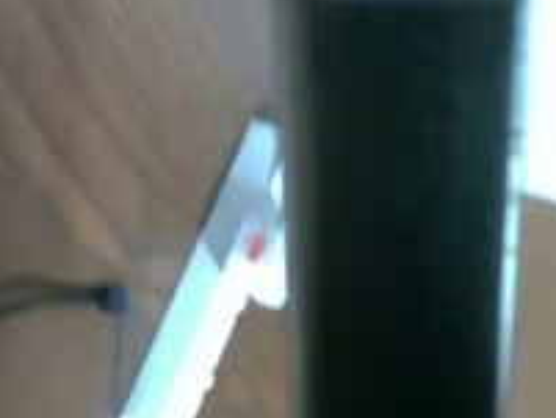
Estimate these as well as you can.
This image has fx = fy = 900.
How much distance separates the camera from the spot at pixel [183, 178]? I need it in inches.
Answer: That's 19.9 in.
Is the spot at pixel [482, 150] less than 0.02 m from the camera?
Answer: no
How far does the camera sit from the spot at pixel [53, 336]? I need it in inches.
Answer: It's about 16.7 in away.
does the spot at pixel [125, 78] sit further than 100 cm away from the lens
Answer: no
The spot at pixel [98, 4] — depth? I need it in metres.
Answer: 0.379 m or so.
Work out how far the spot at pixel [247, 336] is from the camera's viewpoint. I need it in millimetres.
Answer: 705 mm or so.
